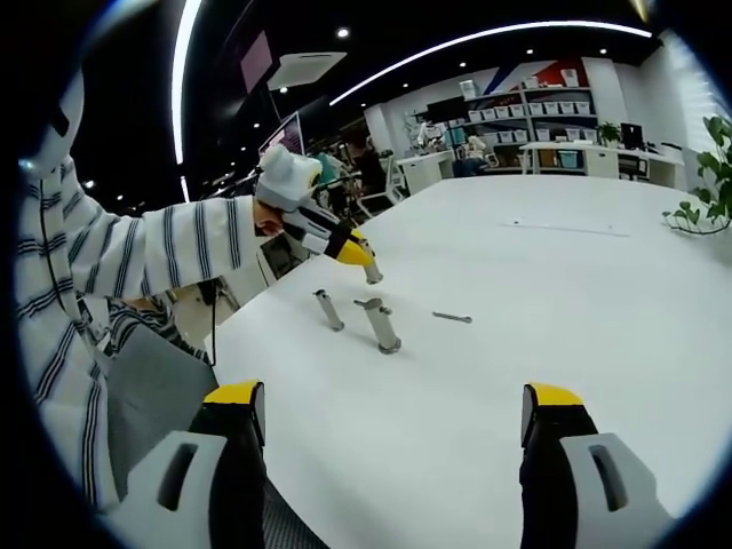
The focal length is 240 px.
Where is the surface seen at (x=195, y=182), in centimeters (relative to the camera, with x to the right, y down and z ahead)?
(-421.4, -221.6, 395.5)

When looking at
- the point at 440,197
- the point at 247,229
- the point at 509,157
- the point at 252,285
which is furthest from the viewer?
the point at 509,157

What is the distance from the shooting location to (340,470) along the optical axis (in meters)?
0.157

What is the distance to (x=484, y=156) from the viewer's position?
3543mm

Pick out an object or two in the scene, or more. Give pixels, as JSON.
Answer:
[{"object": "long light strip", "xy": [458, 40]}]

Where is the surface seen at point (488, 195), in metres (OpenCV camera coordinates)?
(0.344, -0.272, 0.688)

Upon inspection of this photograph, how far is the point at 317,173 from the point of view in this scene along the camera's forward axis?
27.8 centimetres

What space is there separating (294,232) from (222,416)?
25.4cm

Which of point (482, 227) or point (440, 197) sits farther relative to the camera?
point (440, 197)

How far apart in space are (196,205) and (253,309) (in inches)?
11.81

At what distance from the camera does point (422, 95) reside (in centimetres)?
452.4

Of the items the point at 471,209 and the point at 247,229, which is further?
the point at 471,209

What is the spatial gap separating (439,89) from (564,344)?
6.116 metres

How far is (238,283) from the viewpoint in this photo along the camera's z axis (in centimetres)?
185.8

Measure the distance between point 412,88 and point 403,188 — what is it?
335.3 centimetres

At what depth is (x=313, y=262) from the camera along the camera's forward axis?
61.3 centimetres

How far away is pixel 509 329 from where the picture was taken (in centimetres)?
23.5

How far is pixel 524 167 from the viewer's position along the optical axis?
7.710 ft
